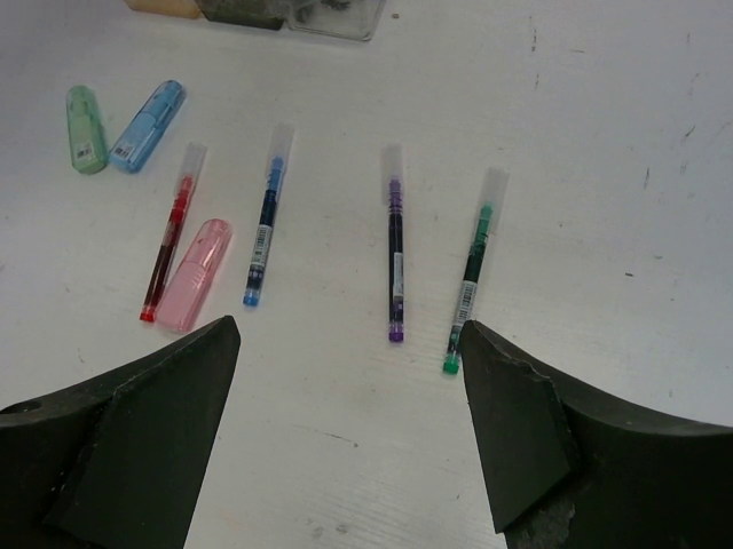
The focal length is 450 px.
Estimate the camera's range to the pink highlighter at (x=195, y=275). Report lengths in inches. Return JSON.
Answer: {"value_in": 12.4}
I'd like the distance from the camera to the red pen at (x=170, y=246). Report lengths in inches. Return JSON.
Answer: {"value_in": 13.1}
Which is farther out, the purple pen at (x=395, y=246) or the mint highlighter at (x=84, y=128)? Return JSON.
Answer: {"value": "mint highlighter"}
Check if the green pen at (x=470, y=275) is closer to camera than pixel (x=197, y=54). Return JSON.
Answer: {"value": true}
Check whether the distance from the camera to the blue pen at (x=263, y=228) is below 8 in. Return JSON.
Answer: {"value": false}
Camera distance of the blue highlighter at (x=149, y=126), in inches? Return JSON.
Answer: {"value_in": 14.0}
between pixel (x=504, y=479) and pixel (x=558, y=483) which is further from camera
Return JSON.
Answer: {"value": "pixel (x=504, y=479)"}
